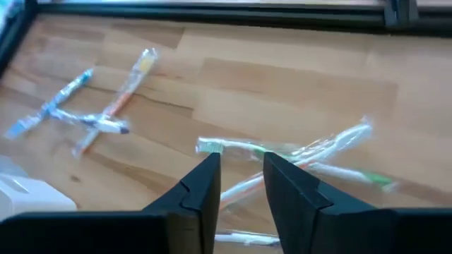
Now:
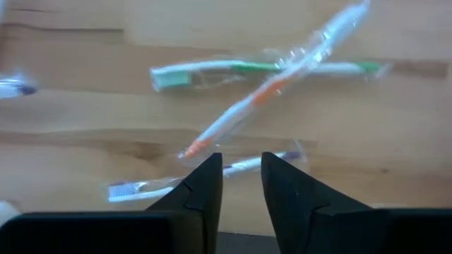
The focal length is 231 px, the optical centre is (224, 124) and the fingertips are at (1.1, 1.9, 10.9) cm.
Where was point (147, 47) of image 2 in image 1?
[203, 123]
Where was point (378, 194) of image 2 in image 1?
out of view
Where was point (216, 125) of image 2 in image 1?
[230, 192]
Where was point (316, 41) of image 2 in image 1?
[324, 145]
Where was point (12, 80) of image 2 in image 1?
[120, 123]
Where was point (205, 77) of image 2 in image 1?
[234, 153]
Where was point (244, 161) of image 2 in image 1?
[247, 235]
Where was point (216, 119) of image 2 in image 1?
[233, 188]
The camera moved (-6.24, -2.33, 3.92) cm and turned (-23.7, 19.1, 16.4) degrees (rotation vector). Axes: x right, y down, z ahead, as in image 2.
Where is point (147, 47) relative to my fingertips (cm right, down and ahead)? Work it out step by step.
Match in image 1: (203, 123)
Lens distortion: small
With the camera's turn undone = (203, 123) rotated by (23.7, -19.1, -16.4) degrees = (99, 37)
Shift in x = 99 - 147 = -48 px
Pixels from centre = 99 - 224 = -125 px
Depth = (focal length * move right - pixels from centre * move ahead) / shift = (231 * (-6.24) - (-125) * 3.92) / (-48) = (-1441.44 - (-490)) / (-48) = -951.44 / (-48) = 19.8 cm
Right of the camera = (x - centre x) * depth / focal length = (147 - 224) * 19.8 / 231 = -6.6 cm
Down from the camera = (y - centre y) * depth / focal length = (47 - 124) * 19.8 / 231 = -6.6 cm
Offset = (right, down, depth) - fingertips = (-6.6, -6.6, 19.8) - (1.1, 1.9, 10.9) = (-7.7, -8.5, 8.9) cm
Is that point where the fingertips would close? no
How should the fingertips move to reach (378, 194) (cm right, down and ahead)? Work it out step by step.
Match in image 1: out of view, so can't triangulate
Depth: about 20.8 cm
Right of the camera: about 14.1 cm
Down from the camera: about 6.4 cm
Offset = (right, down, depth) - fingertips = (14.1, 6.4, 20.8) - (1.1, 1.9, 10.9) = (13.0, 4.5, 9.9) cm
Is that point where the fingertips would close? no
